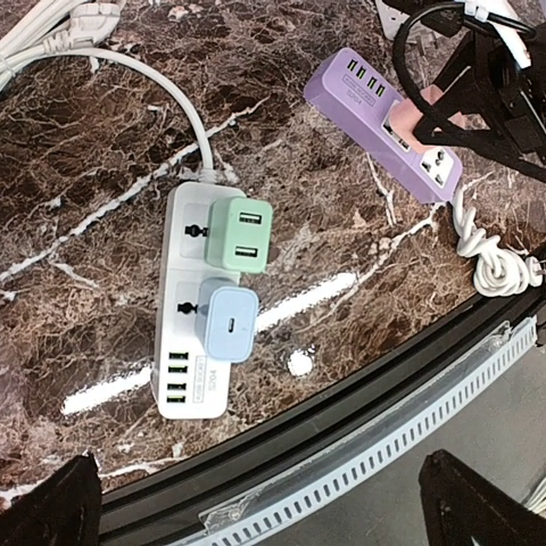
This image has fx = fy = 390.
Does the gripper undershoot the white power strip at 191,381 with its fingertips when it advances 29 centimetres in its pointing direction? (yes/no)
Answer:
no
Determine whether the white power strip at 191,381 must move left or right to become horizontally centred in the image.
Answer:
right
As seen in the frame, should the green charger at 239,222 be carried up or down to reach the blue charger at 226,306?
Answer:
down
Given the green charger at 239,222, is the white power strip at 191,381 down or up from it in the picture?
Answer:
down
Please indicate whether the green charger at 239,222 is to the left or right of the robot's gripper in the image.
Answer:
left
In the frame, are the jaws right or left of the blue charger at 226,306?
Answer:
right
